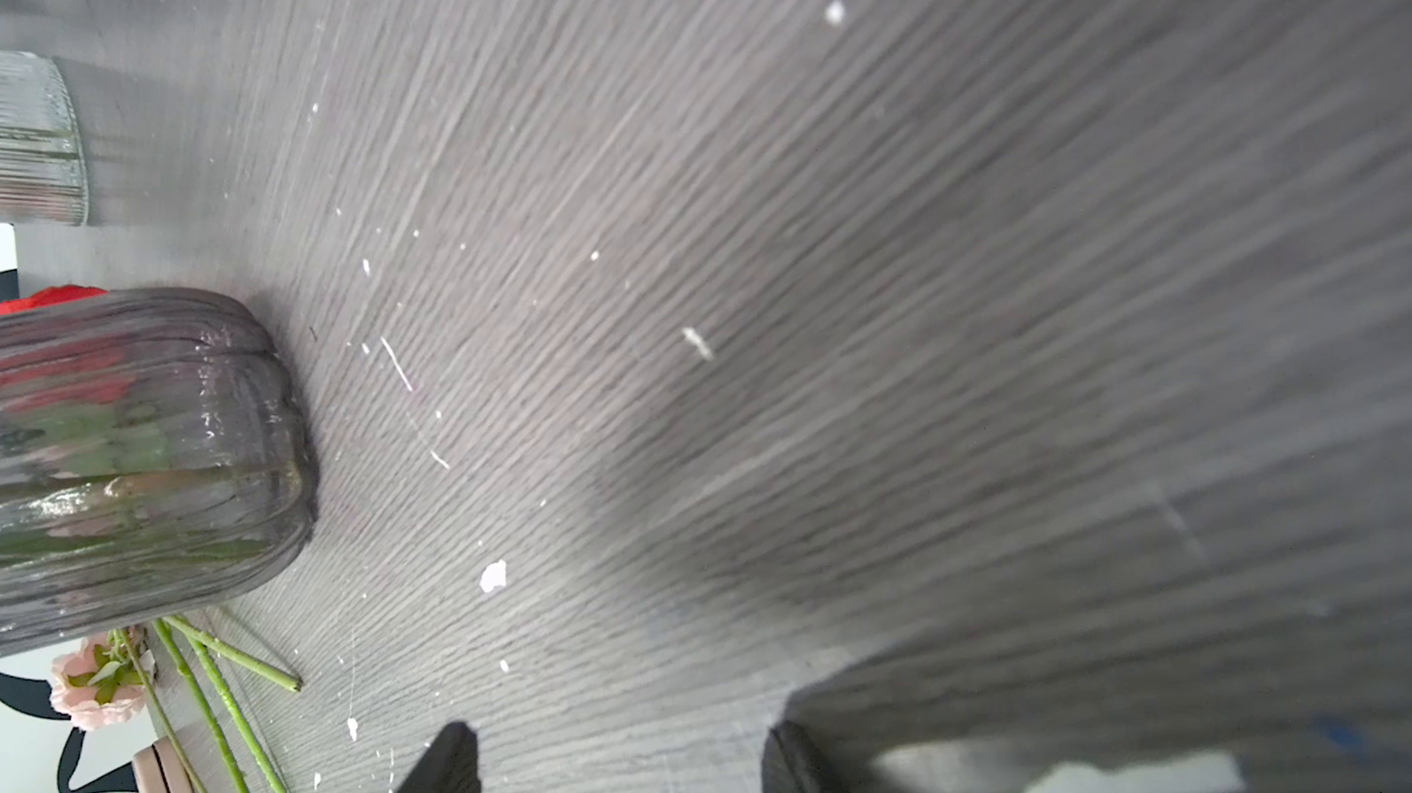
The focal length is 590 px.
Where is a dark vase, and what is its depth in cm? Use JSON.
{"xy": [62, 462], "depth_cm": 15.8}
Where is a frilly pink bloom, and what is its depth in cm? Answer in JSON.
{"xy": [104, 702], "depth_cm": 52.2}
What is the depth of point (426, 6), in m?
0.115
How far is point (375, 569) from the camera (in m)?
0.185
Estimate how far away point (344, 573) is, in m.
0.202
